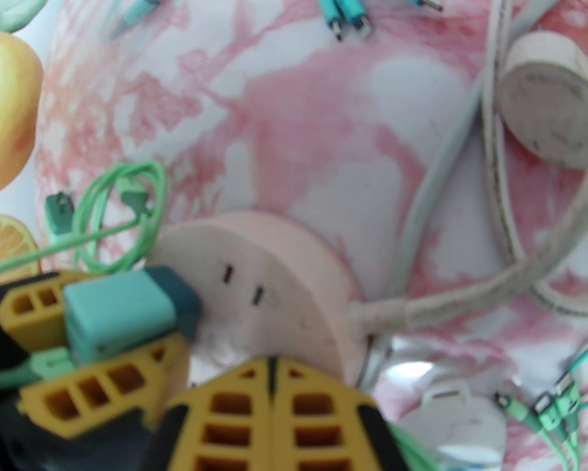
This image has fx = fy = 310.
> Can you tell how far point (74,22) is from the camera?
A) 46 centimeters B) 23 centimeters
B
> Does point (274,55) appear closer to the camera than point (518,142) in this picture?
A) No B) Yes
A
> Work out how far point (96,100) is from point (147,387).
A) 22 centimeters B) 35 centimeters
A
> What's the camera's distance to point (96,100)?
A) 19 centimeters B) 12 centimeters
A
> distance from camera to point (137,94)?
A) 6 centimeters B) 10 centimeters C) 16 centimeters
C
